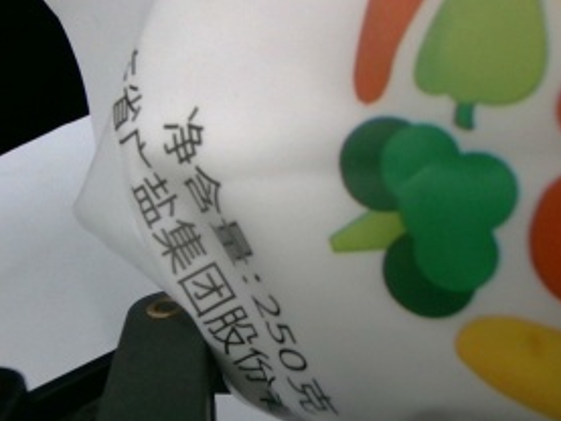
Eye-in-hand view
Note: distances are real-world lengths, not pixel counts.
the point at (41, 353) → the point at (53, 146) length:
19.0 cm.
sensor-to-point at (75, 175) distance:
30.2 cm.
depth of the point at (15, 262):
24.8 cm.
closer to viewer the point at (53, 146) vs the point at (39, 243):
The point at (39, 243).
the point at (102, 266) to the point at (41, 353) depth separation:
3.1 cm.
